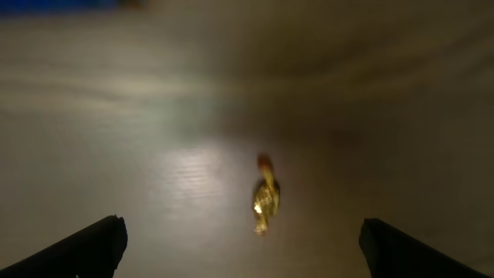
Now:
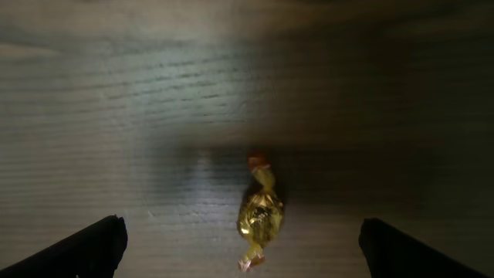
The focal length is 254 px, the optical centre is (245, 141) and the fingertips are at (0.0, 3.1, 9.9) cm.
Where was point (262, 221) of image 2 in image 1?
[267, 201]
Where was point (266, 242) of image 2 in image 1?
[270, 216]
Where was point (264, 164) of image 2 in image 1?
[265, 165]
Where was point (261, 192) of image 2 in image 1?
[265, 184]
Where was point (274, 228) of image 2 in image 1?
[275, 206]
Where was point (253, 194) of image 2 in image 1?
[260, 185]
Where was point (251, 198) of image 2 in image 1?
[259, 187]
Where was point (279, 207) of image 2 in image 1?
[277, 192]
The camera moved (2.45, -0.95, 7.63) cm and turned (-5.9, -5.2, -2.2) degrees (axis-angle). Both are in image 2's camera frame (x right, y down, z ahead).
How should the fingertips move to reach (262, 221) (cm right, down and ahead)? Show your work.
Same point in image 1: (267, 201)
Lens distortion: small
Corrected for the turn = (267, 201) rotated by (5.9, 5.2, 2.2) degrees = (288, 176)
Disparity in y = 176 - 221 = -45 px
Pixels from centre = 176 - 141 = 35 px
Depth = (focal length · move down - pixels from centre · move ahead) / disparity = (254 · (-0.95) - 35 · 7.63) / (-45) = (-241.3 - 267.05) / (-45) = -508.35 / (-45) = 11.3 cm
Right of the camera = (x - centre x) · depth / focal length = (262 - 245) · 11.3 / 254 = 0.8 cm
Down from the camera = (y - centre y) · depth / focal length = (221 - 141) · 11.3 / 254 = 3.6 cm
From the fingertips = (right, down, depth) - fingertips = (0.8, 3.6, 11.3) - (0.0, 3.1, 9.9) = (0.8, 0.5, 1.4) cm
Would closing now pinch that exact spot? maybe
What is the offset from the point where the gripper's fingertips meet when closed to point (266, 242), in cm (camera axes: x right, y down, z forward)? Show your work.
Same point in image 1: (270, 216)
Lens distortion: small
Corrected for the turn = (270, 216) rotated by (5.9, 5.2, 2.2) degrees = (290, 190)
Disparity in y = 190 - 242 = -52 px
Pixels from centre = 190 - 141 = 49 px
Depth = (focal length · move down - pixels from centre · move ahead) / disparity = (254 · (-0.95) - 49 · 7.63) / (-52) = (-241.3 - 373.87) / (-52) = -615.17 / (-52) = 11.8 cm
Right of the camera = (x - centre x) · depth / focal length = (266 - 245) · 11.8 / 254 = 1.0 cm
Down from the camera = (y - centre y) · depth / focal length = (242 - 141) · 11.8 / 254 = 4.7 cm
From the fingertips = (right, down, depth) - fingertips = (1.0, 4.7, 11.8) - (0.0, 3.1, 9.9) = (1.0, 1.6, 1.9) cm
Would closing now pinch that exact spot? no
